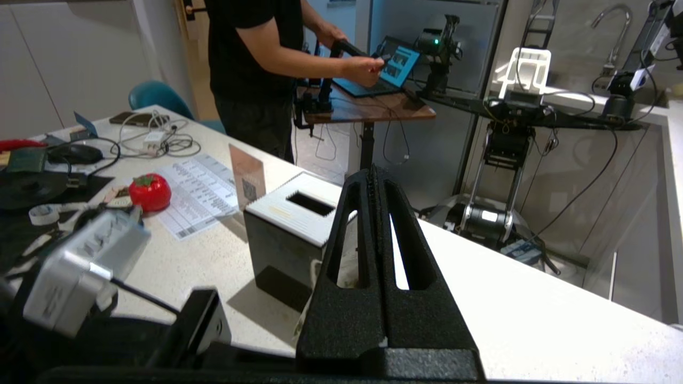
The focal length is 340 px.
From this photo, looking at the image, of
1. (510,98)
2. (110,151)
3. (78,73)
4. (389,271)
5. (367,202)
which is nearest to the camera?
(389,271)

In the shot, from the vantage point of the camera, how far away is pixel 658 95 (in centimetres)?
138.0

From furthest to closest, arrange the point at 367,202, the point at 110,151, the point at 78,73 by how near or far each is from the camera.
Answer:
the point at 78,73, the point at 110,151, the point at 367,202

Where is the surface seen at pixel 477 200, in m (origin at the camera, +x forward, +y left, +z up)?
(1.637, -0.648, -0.036)

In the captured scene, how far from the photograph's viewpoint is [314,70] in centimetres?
105.2

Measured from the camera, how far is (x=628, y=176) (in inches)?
51.82

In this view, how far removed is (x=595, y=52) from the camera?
1562 mm

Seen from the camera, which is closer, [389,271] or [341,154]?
[389,271]

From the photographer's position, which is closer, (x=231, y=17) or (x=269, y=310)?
(x=269, y=310)

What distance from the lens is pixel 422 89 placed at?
1.406 m

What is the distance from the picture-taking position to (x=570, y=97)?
4.352 ft

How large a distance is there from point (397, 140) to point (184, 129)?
1077mm

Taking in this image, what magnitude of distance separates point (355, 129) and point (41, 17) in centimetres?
168.4

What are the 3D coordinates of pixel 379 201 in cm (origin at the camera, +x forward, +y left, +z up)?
(11.4, -1.2, -0.3)

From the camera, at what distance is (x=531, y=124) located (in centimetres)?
118.0

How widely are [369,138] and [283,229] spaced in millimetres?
1118

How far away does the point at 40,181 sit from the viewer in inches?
30.67

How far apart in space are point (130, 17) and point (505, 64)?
6.889 ft

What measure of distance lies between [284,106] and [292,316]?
87.3cm

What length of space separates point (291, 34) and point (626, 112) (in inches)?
45.69

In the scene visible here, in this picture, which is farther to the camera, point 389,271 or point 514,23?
point 514,23

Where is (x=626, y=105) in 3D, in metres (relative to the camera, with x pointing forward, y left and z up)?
(1.153, -0.966, 0.297)

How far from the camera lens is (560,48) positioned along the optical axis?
1.628m
